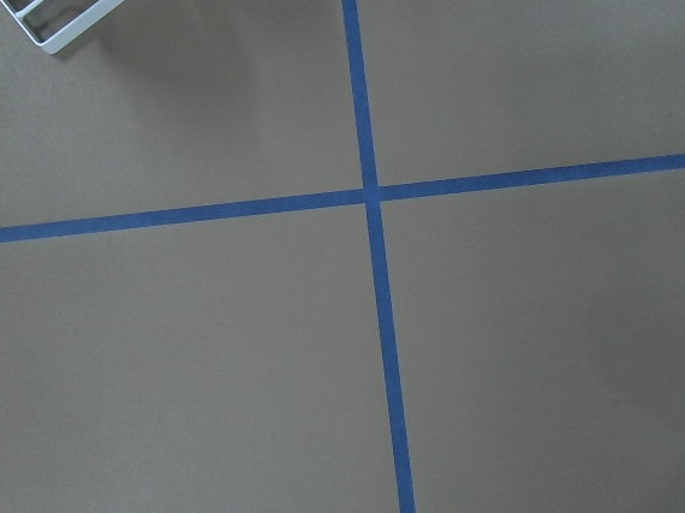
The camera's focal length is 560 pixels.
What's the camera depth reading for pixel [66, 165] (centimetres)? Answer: 38.0
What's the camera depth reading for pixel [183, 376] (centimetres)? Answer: 37.1
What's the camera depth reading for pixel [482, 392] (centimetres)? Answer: 36.4
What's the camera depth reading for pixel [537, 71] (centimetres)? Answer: 37.4
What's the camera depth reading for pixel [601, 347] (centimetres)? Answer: 36.3
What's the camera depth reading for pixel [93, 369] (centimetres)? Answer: 37.3
